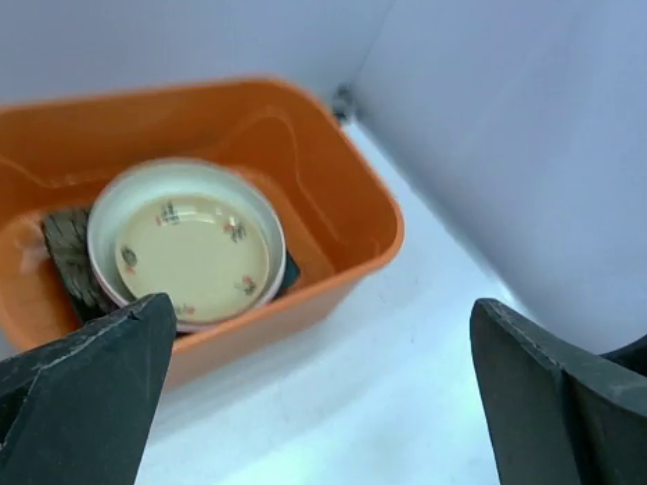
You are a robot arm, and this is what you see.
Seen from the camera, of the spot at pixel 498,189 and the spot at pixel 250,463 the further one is the spot at pixel 498,189.
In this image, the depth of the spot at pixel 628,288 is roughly 71.8 centimeters.
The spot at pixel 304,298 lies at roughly 46.5 centimeters from the camera.
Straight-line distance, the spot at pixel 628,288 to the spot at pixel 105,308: 64.8 centimeters.
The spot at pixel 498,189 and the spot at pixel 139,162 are 51.4 centimeters apart.
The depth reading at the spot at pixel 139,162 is 61.9 centimeters.
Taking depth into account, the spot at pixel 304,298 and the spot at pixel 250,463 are 19.0 centimeters apart.
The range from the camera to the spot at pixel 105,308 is 51.3 centimeters.
